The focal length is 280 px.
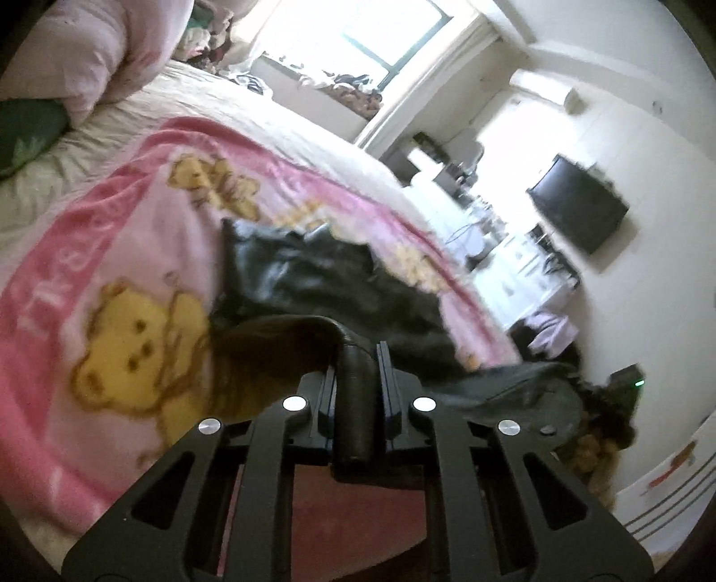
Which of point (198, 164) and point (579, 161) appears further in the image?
point (579, 161)

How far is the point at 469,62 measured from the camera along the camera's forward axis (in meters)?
2.117

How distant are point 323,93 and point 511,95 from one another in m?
2.082

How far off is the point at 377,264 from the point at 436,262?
0.382 meters

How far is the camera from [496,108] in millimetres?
2319

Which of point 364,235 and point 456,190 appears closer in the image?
point 364,235

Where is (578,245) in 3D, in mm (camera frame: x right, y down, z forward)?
(1520, -278, 1431)

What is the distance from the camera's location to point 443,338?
46.7cm

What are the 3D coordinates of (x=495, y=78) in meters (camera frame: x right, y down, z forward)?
(1.628, -2.447, 2.257)

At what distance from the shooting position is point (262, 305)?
281 millimetres

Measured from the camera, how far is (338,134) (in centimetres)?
268.1

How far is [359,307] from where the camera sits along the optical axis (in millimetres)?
398

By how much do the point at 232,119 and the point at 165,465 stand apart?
1031mm

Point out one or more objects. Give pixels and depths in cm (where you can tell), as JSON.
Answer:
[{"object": "pink teddy-bear blanket", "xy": [112, 278]}, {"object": "wall TV", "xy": [577, 210], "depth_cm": 145.8}, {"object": "fluffy beige rug", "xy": [595, 447]}, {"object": "window", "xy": [398, 35]}, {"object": "black leather jacket", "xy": [313, 278], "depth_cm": 36.8}]

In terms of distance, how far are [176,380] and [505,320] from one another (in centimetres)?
170.4

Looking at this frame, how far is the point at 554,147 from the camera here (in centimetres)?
170.6

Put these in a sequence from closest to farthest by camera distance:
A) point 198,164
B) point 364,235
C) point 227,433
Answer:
point 227,433 → point 198,164 → point 364,235

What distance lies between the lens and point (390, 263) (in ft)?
2.181
